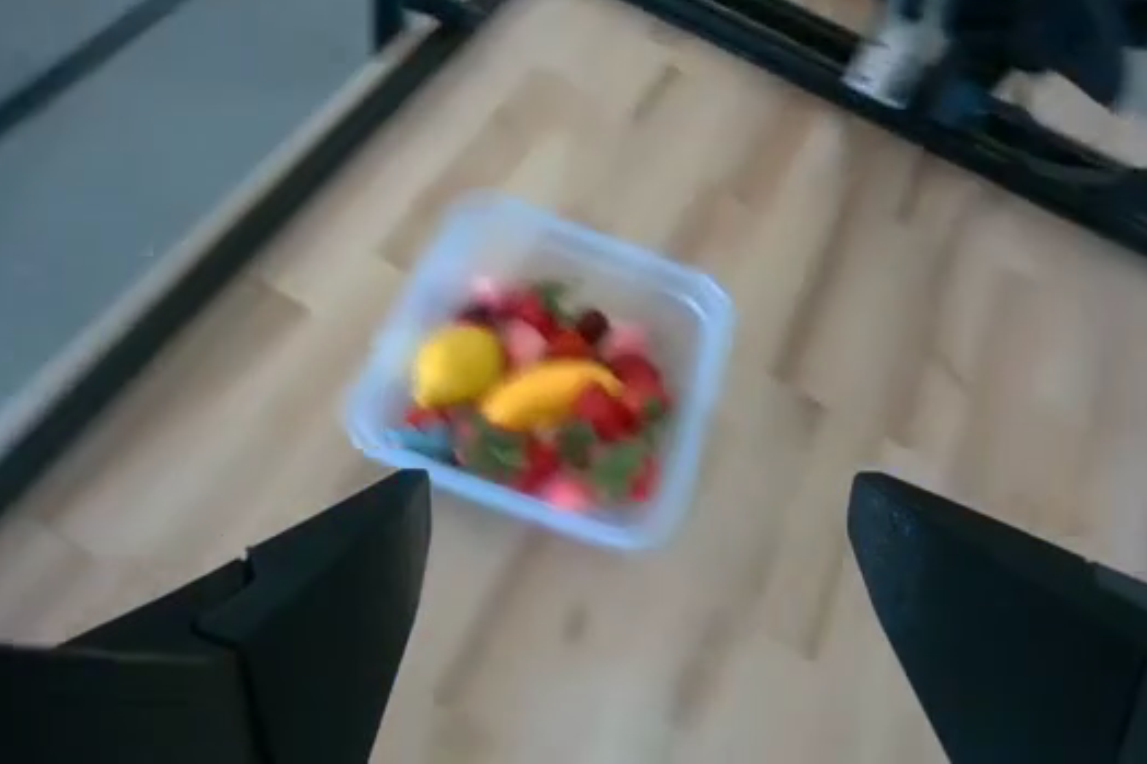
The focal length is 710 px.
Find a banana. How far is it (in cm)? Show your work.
Position in the image: (554, 388)
Edges: (488, 423), (601, 366)
Size in the image = √((601 − 488)² + (423 − 366)²) = 127 px
Physical size ≈ 7.6 cm
Distance = focal length × physical size / size in the image = 710 × 7.6 / 127 = 42.5 cm
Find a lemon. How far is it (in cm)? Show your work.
Position in the image: (454, 366)
Edges: (411, 372), (503, 355)
Size in the image = √((503 − 411)² + (372 − 355)²) = 94 px
Physical size ≈ 5.5 cm
Distance = focal length × physical size / size in the image = 710 × 5.5 / 94 = 41.5 cm
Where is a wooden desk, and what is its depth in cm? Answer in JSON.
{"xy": [968, 329], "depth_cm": 57.1}
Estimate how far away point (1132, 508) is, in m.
0.519
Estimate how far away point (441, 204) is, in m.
0.511
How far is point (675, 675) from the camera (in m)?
0.374
